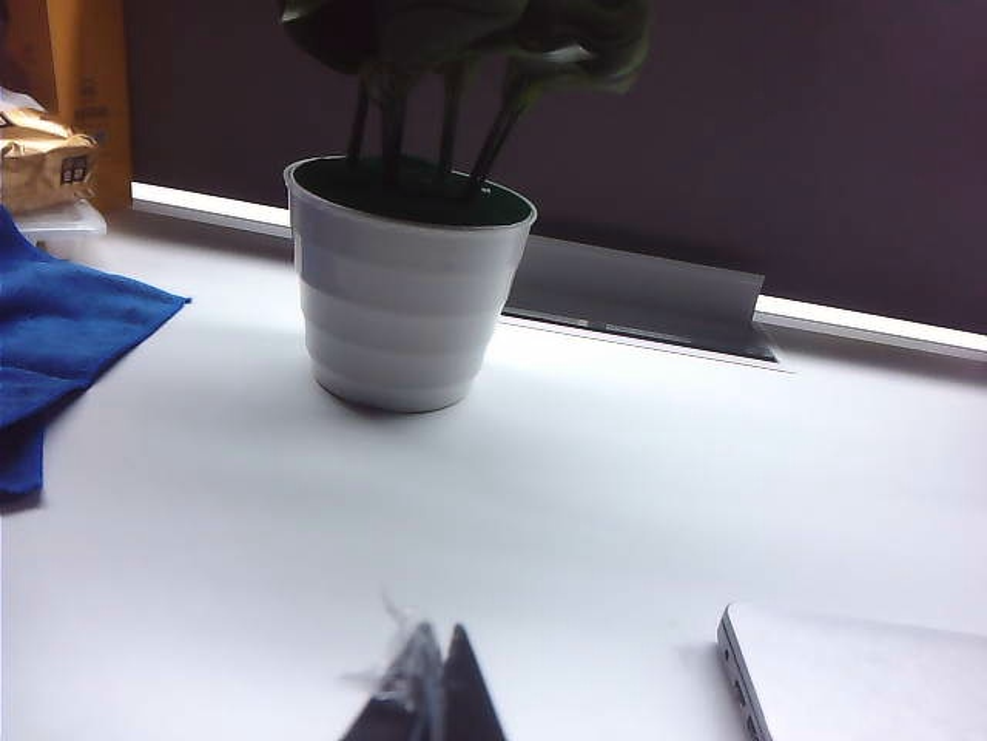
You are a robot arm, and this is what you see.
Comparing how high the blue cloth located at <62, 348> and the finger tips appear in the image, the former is higher.
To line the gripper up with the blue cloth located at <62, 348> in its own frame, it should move 0.270m to the left and 0.120m down.
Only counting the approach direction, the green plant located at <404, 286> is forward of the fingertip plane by 0.300m.
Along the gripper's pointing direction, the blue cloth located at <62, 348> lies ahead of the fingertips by 0.323m.
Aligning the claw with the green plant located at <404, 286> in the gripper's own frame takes 0.051m to the left and 0.068m down.
